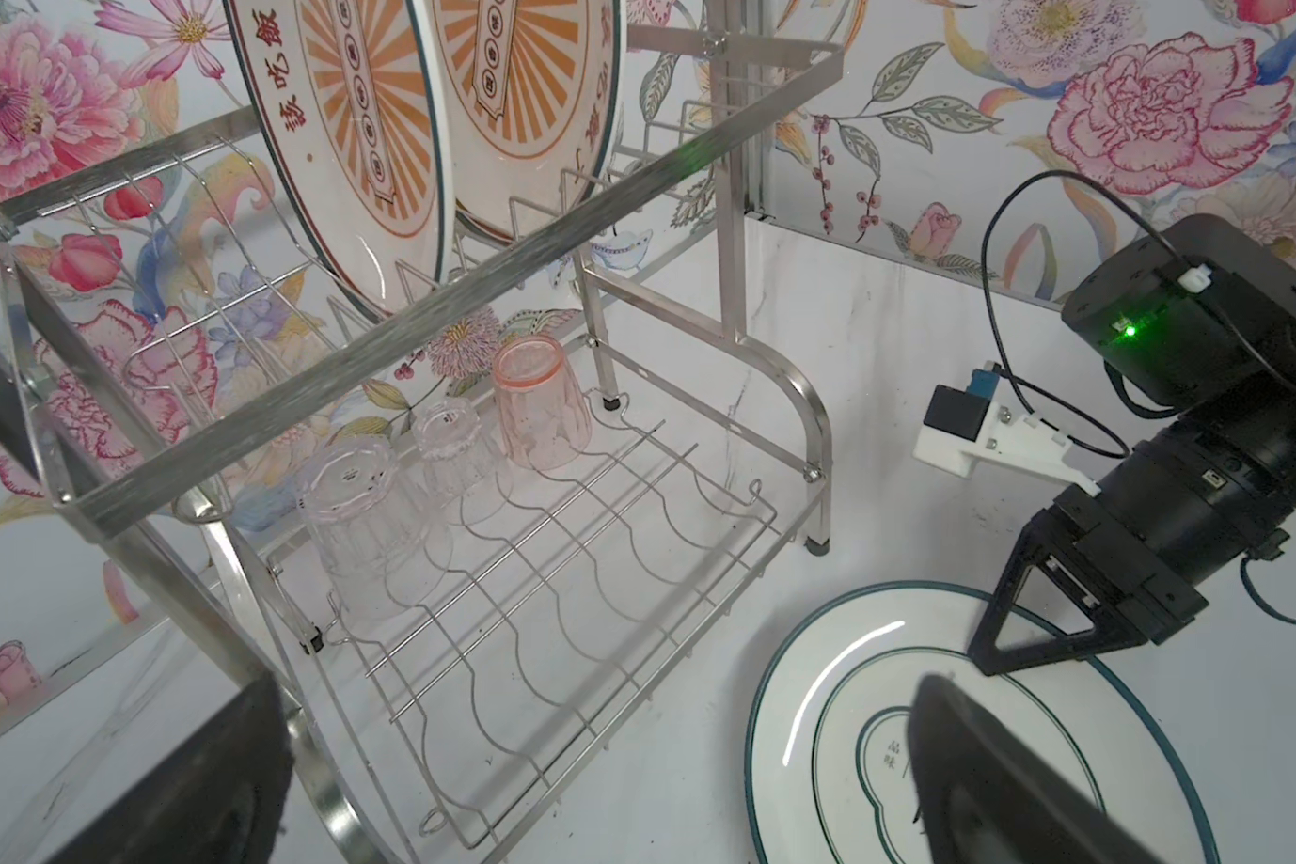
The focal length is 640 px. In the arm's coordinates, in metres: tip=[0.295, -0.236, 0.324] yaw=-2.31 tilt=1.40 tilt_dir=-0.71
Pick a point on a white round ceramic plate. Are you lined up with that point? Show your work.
White round ceramic plate: pixel (830, 791)
Going straight down, the gripper lands: below the image
Gap right in the image ≈ 0.085 m
Gap up in the image ≈ 0.103 m
Image right, in the arm's axes = (cos(yaw), sin(yaw)) = (cos(-2.31), sin(-2.31)) = (-0.674, -0.739)
Image up, in the arm's axes = (-sin(yaw), cos(yaw)) = (0.739, -0.674)
Move = gap right × image right + gap up × image up = 0.085 × (-0.674, -0.739) + 0.103 × (0.739, -0.674) = (0.019, -0.132) m
Goal = tip + move = (0.295, -0.236) + (0.019, -0.132) = (0.314, -0.368) m
Length of the move = √(0.019² + (-0.132)²) = 0.133 m
Lined up (within 0.02 m)? 0.133 ≥ 0.02, so no
